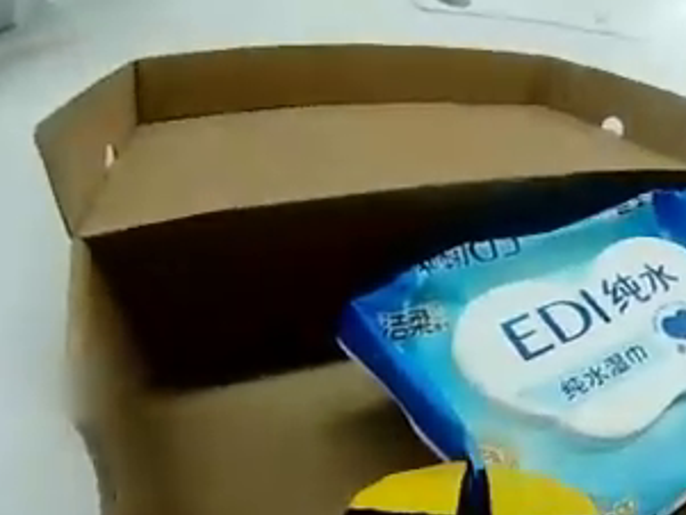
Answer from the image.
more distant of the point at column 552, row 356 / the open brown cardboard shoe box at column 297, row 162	the open brown cardboard shoe box at column 297, row 162
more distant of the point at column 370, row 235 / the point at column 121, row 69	the point at column 121, row 69
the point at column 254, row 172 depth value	190 mm
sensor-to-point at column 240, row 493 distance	186 mm
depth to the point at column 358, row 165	195 mm
